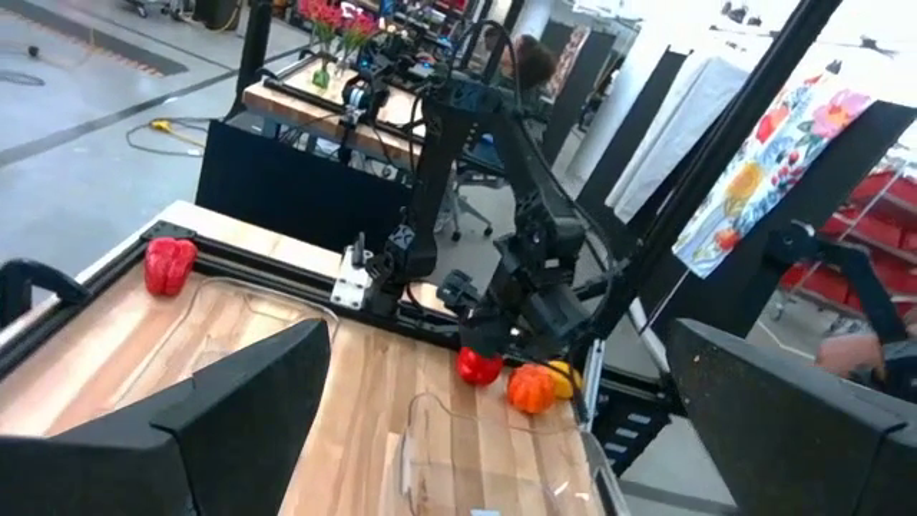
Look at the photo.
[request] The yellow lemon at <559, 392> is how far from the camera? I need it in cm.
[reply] Roughly 76.5cm
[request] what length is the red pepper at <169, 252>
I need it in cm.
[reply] Roughly 7.8cm
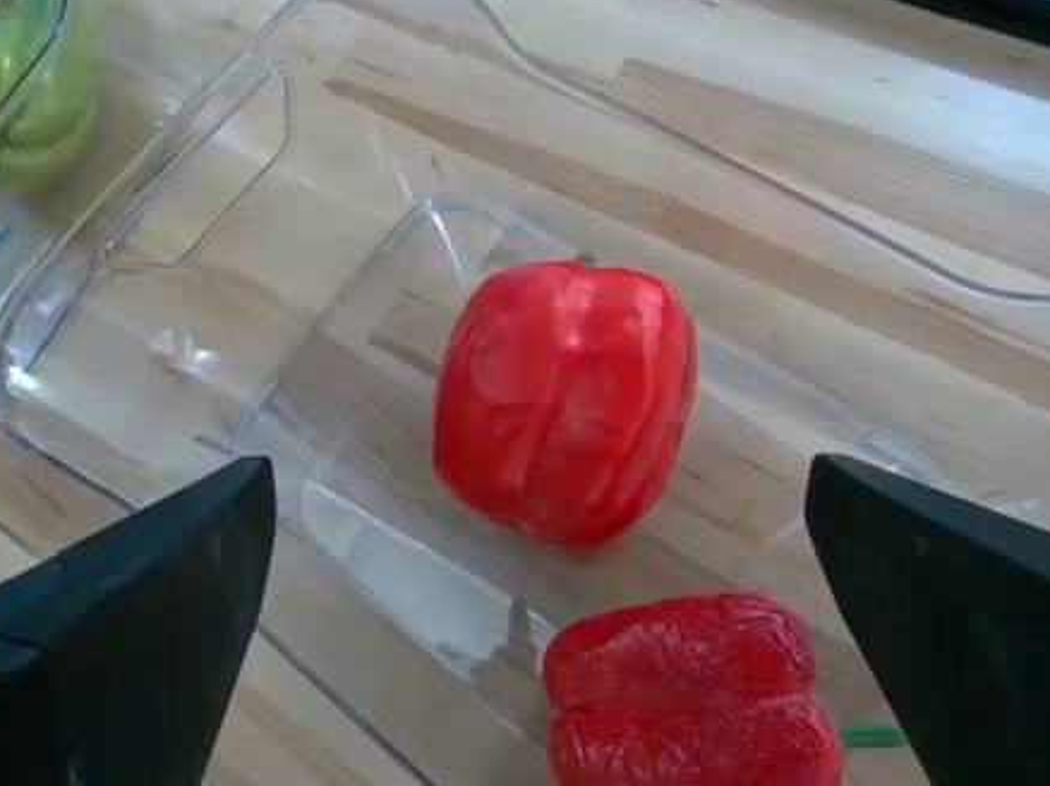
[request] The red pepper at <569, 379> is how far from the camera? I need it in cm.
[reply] Roughly 20.8cm
